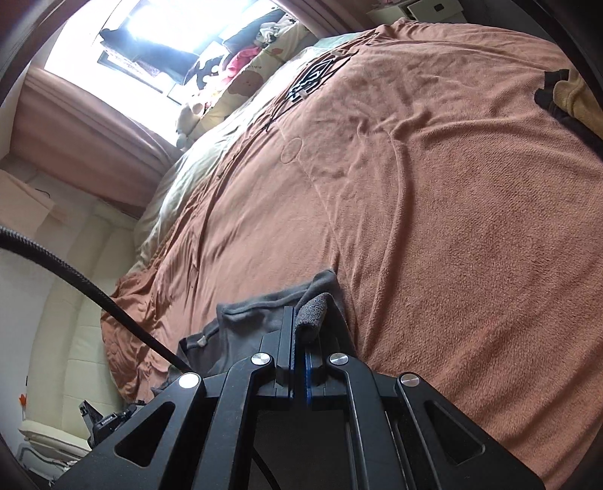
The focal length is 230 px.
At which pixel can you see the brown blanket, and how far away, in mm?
[452,225], 154 mm

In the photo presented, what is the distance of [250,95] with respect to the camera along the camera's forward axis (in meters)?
1.149

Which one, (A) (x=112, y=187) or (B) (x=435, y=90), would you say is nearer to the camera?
(B) (x=435, y=90)

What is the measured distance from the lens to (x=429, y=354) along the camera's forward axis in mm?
131

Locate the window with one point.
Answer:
[169,26]

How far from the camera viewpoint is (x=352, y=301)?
20.2cm

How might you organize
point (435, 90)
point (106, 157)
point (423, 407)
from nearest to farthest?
1. point (423, 407)
2. point (435, 90)
3. point (106, 157)

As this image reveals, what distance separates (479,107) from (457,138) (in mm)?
59

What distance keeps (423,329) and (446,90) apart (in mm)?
280

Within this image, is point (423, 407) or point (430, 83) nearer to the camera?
point (423, 407)

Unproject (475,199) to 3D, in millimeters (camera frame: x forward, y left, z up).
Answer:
(145, -134, 42)

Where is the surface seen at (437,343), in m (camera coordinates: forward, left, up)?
(0.130, -0.089, -0.058)

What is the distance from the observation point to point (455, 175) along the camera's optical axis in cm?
16.6

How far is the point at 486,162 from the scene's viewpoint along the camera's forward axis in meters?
0.146

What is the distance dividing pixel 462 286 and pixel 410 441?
11.7 cm

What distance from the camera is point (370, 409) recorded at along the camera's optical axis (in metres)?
0.057

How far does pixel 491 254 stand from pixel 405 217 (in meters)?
0.082

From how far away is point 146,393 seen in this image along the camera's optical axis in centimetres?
58.1

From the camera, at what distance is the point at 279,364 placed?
0.082 m

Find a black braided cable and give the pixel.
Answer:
[75,279]
